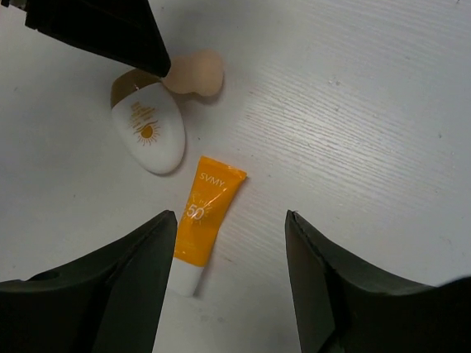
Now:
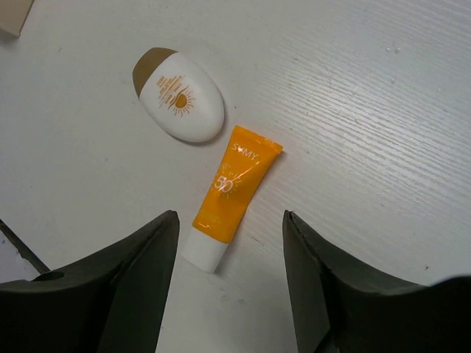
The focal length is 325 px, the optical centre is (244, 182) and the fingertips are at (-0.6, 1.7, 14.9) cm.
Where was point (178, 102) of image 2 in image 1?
[145, 131]
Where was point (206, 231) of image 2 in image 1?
[183, 258]
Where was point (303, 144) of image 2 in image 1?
[264, 168]
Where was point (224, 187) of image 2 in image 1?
[196, 214]
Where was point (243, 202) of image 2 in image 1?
[215, 227]
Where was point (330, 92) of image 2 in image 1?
[284, 120]
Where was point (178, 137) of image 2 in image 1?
[144, 167]
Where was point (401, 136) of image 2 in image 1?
[348, 157]
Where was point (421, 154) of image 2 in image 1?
[365, 170]
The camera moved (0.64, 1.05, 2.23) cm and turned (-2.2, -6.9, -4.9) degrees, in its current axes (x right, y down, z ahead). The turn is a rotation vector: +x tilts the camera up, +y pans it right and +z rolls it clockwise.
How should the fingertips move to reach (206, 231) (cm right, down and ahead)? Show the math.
Match in image 1: (183, 258)
Lens distortion: small, but the point shifts too little to triangulate reliably
Estimated depth: about 25.1 cm
Right of the camera = (x - centre x) * depth / focal length = (206 - 244) * 25.1 / 325 = -2.9 cm
Down from the camera = (y - centre y) * depth / focal length = (231 - 182) * 25.1 / 325 = 3.8 cm
Offset = (right, down, depth) - fingertips = (-2.9, 3.8, 25.1) - (-0.6, 1.7, 14.9) = (-2.3, 2.1, 10.2) cm
Between the fingers? no
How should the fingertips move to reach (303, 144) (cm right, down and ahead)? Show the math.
Match in image 1: (264, 168)
Lens distortion: small
With the camera's turn undone = (264, 168) rotated by (2.2, 6.9, 4.9) degrees = (306, 159)
Parallax in y = 159 - 144 = 15 px
Pixels from centre = 159 - 182 = -23 px
Depth = (focal length * move down - pixels from centre * move ahead) / parallax = (325 * 1.05 - (-23) * 2.23) / 15 = (341.25 - (-51.29)) / 15 = 392.54 / 15 = 26.2 cm
Right of the camera = (x - centre x) * depth / focal length = (303 - 244) * 26.2 / 325 = 4.8 cm
Down from the camera = (y - centre y) * depth / focal length = (144 - 182) * 26.2 / 325 = -3.1 cm
Offset = (right, down, depth) - fingertips = (4.8, -3.1, 26.2) - (-0.6, 1.7, 14.9) = (5.4, -4.8, 11.3) cm
Between the fingers? no
